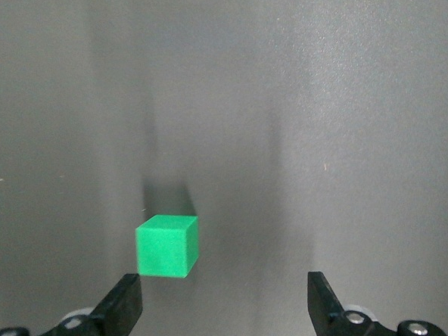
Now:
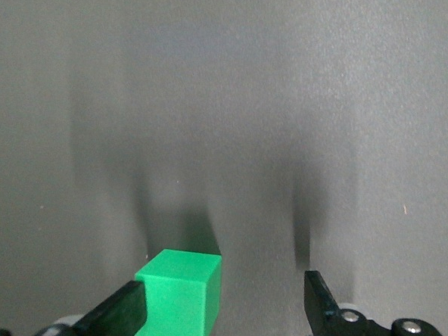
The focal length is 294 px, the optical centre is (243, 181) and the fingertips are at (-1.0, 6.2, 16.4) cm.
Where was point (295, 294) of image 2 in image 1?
[260, 246]
